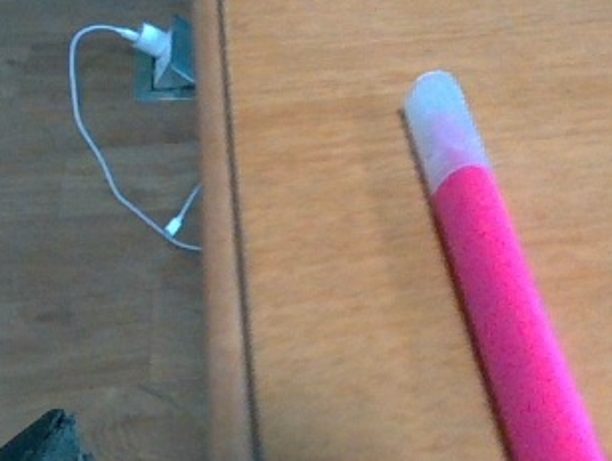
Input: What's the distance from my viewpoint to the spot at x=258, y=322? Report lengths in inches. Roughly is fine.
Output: 7 inches
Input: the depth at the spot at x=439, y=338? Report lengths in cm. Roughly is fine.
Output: 18 centimeters
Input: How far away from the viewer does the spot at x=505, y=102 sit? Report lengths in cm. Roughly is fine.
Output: 23 centimeters
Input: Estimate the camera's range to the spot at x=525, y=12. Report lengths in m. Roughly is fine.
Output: 0.26 meters
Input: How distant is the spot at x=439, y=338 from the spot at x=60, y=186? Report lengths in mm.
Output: 851 millimeters
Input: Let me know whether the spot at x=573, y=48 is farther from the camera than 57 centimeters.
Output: No
